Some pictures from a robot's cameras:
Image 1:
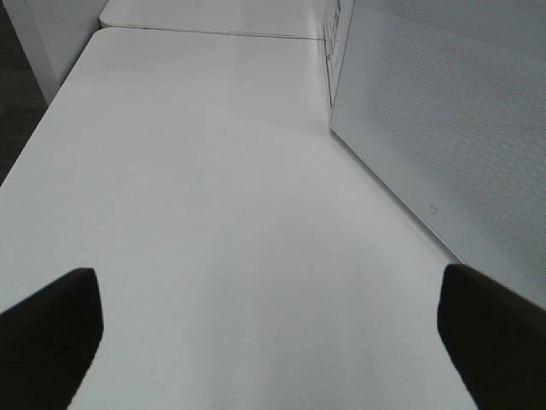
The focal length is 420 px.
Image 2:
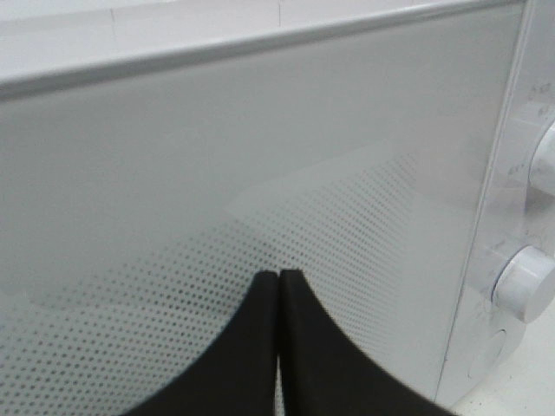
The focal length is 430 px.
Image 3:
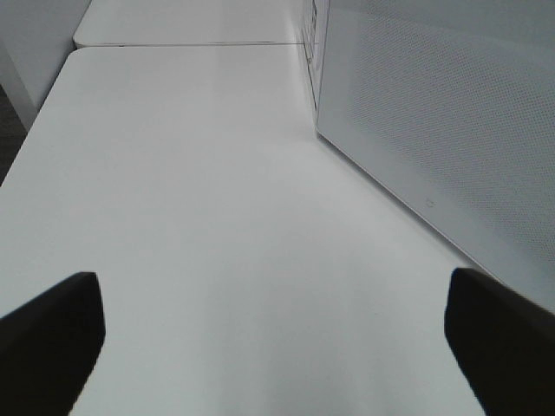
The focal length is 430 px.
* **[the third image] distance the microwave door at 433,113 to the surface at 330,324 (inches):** 7.9
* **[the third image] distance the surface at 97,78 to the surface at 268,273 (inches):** 16.0
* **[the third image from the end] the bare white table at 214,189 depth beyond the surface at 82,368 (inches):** 13.8
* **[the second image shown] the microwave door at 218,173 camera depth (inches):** 4.4
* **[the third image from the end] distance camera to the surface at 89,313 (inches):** 4.4
